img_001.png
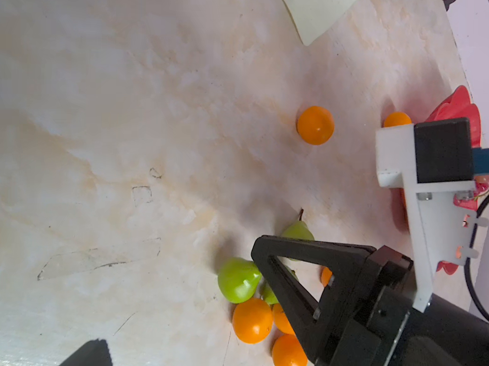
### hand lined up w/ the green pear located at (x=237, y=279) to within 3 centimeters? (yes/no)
no

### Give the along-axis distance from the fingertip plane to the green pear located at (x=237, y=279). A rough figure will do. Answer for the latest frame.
Estimated 11 centimeters.

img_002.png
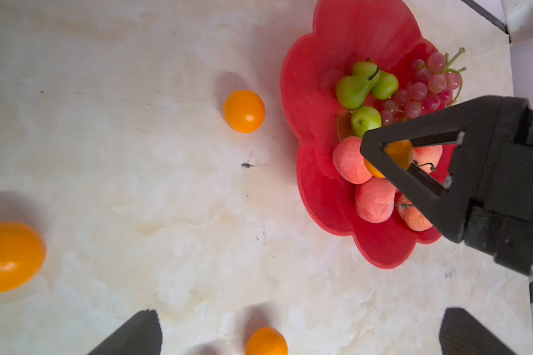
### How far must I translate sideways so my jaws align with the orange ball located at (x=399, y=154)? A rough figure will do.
Close to 7 centimeters right.

